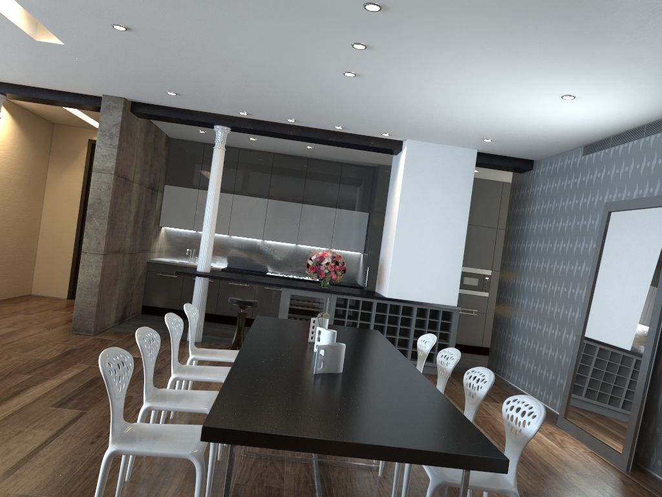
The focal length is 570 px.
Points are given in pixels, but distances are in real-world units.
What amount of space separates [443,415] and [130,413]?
2.71 metres

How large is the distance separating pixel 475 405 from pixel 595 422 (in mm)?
2321

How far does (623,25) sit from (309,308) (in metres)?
4.93

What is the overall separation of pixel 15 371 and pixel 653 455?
18.0ft

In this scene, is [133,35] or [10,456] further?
[133,35]

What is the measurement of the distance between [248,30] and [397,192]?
3.74m

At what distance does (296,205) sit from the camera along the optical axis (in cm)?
998

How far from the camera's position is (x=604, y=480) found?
432 centimetres

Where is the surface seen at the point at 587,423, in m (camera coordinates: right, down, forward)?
(2.37, 1.61, 5.29)

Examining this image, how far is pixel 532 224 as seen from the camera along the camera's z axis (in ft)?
24.9

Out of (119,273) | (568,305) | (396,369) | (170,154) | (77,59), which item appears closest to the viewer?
(396,369)

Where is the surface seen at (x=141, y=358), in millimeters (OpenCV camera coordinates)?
(-2077, 1206, 6275)

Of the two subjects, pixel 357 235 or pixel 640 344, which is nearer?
pixel 640 344

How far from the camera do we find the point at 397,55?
441cm

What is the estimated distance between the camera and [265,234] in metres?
9.96

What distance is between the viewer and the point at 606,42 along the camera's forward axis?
3664 millimetres

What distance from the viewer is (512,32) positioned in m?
3.71

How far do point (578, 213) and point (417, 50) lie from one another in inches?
127

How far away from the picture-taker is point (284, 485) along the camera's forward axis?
3.48 meters

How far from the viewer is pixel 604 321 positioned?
5386 mm

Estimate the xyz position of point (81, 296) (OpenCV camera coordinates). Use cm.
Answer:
(-310, 60, 713)

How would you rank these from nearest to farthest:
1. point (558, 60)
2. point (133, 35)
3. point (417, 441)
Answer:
point (417, 441), point (558, 60), point (133, 35)

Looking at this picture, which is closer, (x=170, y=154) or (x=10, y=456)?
(x=10, y=456)
